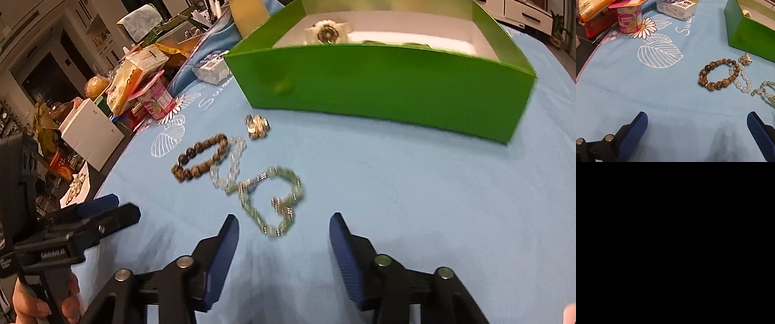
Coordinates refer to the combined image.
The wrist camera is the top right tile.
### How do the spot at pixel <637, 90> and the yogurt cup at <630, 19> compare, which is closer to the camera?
spot at pixel <637, 90>

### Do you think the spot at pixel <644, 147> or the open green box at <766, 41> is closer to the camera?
spot at pixel <644, 147>

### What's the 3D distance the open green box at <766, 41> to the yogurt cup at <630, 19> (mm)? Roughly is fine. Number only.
263

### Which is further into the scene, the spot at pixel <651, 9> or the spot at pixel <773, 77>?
spot at pixel <651, 9>

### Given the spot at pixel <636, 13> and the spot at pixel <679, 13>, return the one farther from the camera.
spot at pixel <679, 13>

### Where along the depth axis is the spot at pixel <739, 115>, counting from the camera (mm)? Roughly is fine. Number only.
145

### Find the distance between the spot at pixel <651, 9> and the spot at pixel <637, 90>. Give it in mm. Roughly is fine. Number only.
219

